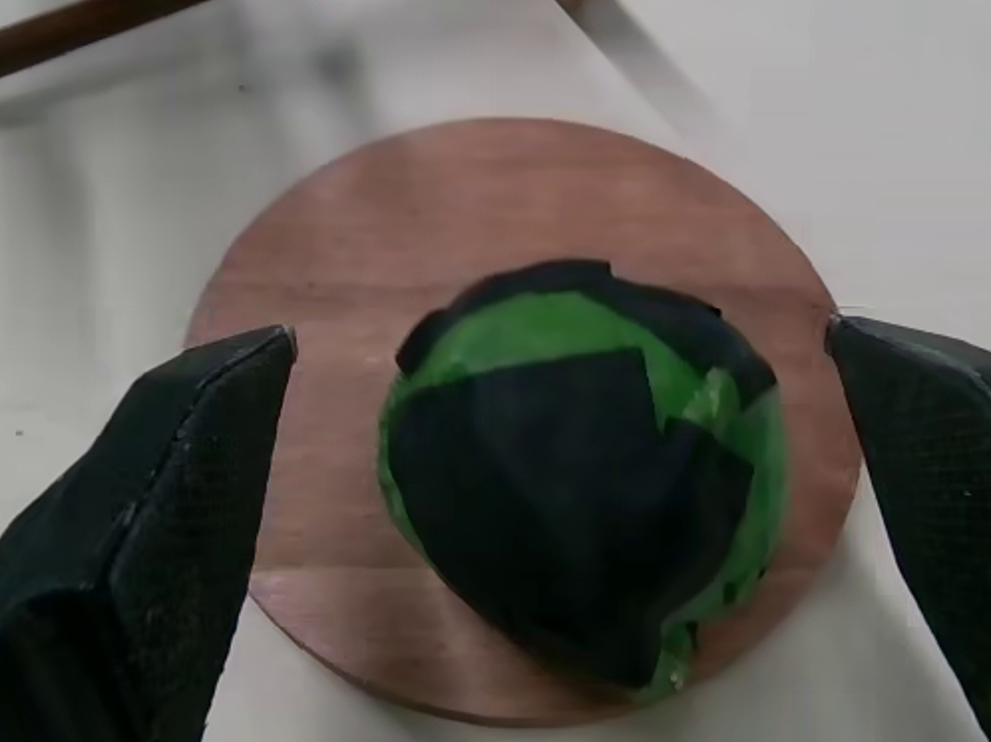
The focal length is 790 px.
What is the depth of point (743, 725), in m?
0.13
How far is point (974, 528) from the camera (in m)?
0.07
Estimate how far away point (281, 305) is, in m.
0.17
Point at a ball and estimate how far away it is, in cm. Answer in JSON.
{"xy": [584, 466], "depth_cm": 9.4}
